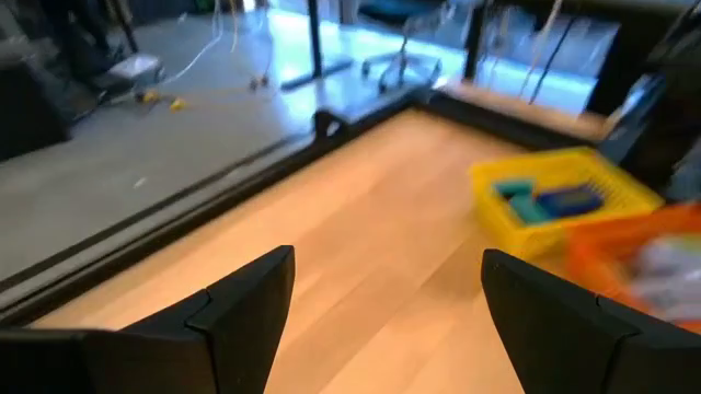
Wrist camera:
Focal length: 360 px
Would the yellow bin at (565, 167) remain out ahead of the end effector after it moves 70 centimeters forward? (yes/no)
no

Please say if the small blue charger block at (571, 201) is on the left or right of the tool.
right

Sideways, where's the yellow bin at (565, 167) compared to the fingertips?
right 24.6 centimeters

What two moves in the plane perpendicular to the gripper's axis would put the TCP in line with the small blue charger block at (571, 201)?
right 23.1 centimeters and down 8.0 centimeters

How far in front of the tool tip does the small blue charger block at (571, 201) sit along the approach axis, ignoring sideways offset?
27.3 centimeters

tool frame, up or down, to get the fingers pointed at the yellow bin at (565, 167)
down

